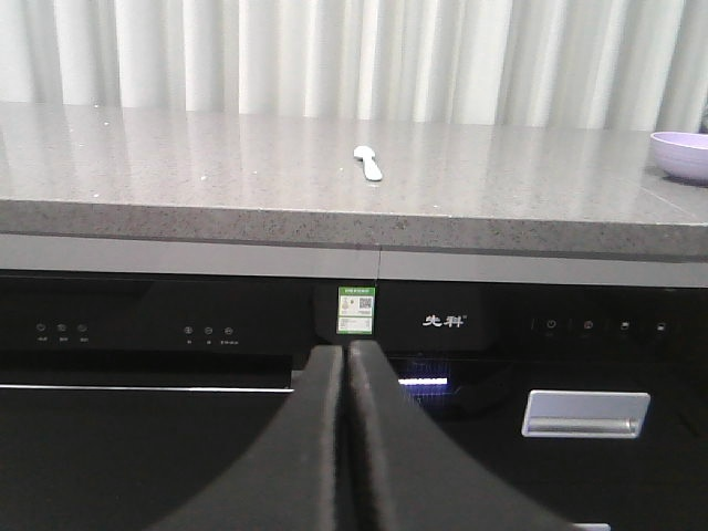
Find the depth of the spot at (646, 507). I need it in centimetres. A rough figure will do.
79 centimetres
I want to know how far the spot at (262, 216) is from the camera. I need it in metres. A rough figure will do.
0.61 metres
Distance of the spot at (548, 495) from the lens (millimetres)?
779 millimetres
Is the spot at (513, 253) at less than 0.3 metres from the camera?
No
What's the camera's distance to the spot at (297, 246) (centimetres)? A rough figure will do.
62 centimetres
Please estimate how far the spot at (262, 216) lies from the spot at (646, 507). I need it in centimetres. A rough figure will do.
69 centimetres
